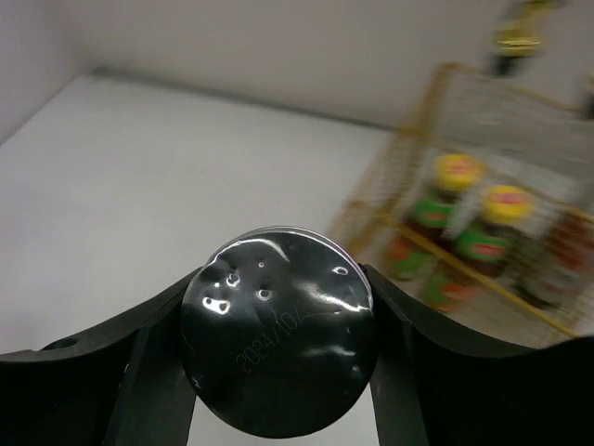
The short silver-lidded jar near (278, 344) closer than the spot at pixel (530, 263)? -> Yes
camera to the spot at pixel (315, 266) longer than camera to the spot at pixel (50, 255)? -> No
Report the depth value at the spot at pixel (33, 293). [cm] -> 49.1
